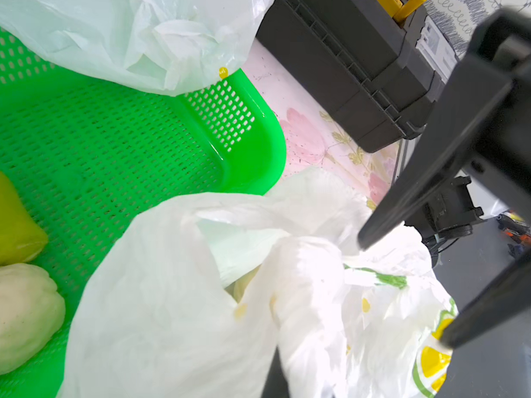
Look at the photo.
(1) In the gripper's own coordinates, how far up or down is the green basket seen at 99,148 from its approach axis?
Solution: 2.5 centimetres down
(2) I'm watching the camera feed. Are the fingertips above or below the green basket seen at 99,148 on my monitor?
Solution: below
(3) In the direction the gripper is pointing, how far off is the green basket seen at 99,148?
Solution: about 23.6 centimetres
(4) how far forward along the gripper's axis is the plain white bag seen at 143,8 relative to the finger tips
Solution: about 24.4 centimetres
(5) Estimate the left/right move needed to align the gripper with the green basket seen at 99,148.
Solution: 21.5 centimetres left
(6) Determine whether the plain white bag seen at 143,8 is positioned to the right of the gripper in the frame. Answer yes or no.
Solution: no
